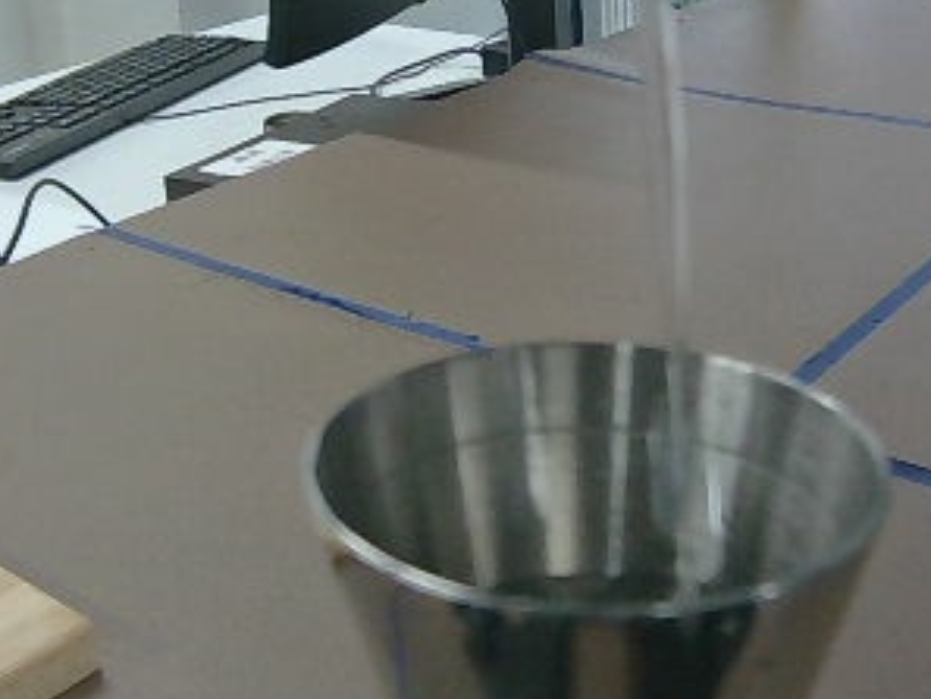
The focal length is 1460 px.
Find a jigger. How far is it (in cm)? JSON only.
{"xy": [600, 543], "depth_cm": 14.9}
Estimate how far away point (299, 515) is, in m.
0.515
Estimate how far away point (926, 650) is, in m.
0.426
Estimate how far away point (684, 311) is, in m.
0.661
